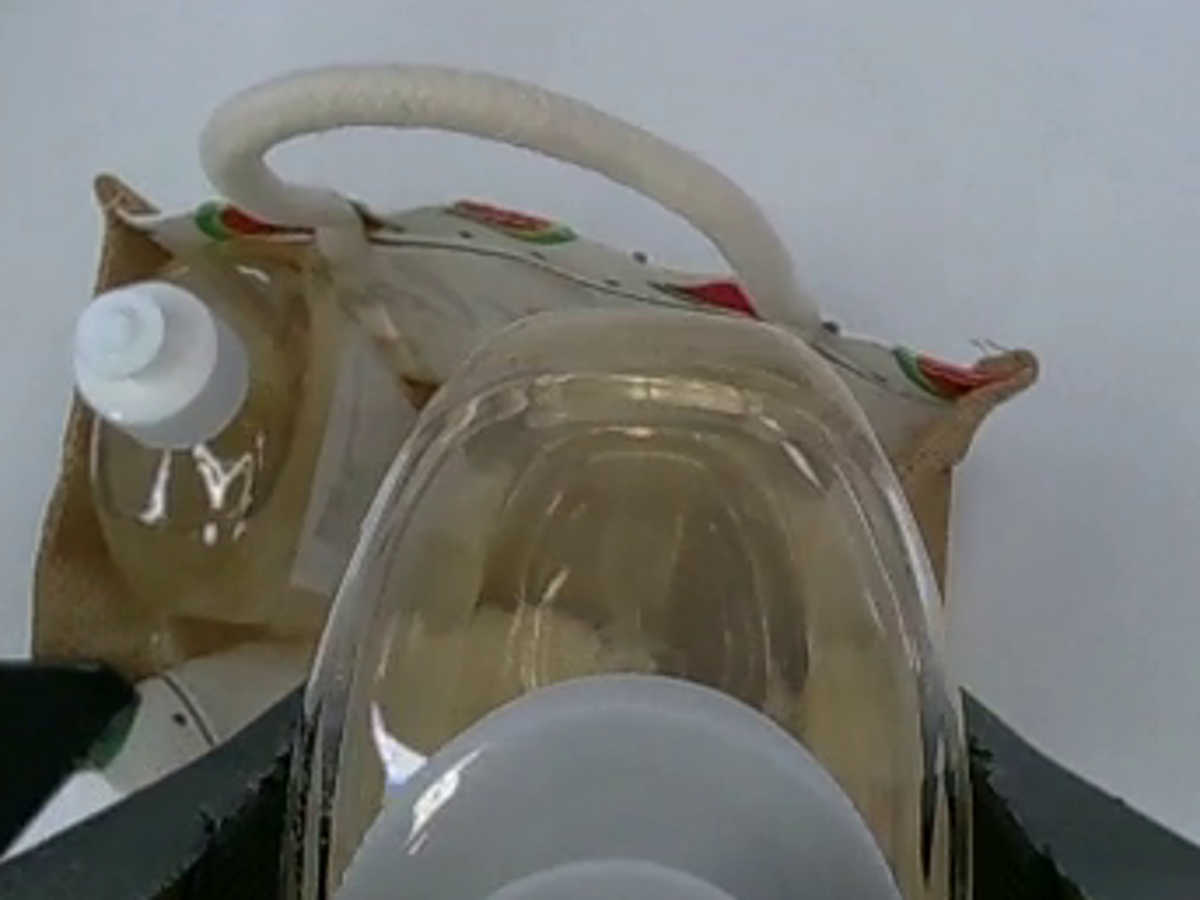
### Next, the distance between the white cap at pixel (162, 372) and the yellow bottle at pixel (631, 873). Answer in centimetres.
About 22.3 centimetres apart.

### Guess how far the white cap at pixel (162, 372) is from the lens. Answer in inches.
It's roughly 10.8 inches from the lens.

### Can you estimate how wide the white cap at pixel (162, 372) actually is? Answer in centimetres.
About 3.7 centimetres, judging by the image.

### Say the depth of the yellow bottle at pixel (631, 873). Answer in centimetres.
Its depth is about 7.9 centimetres.

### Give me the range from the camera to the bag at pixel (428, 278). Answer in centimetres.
The camera is 32.6 centimetres from the bag at pixel (428, 278).

